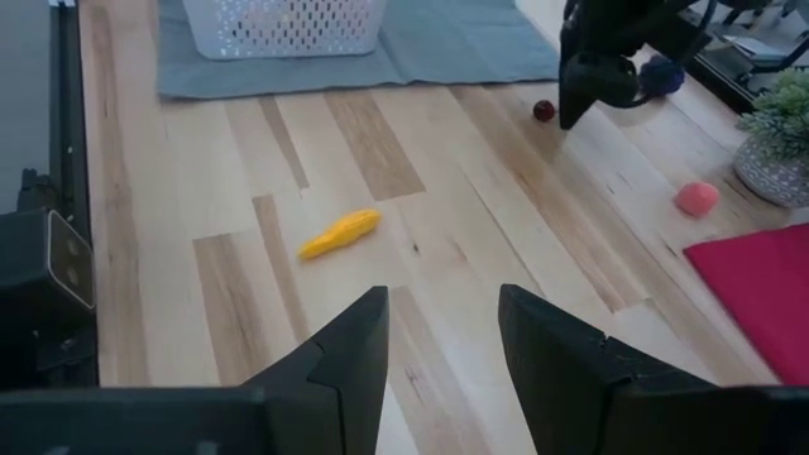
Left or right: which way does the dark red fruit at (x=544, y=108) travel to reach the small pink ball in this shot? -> Right
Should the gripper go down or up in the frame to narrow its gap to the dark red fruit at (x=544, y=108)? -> Up
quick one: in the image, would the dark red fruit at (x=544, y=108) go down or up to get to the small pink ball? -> Down
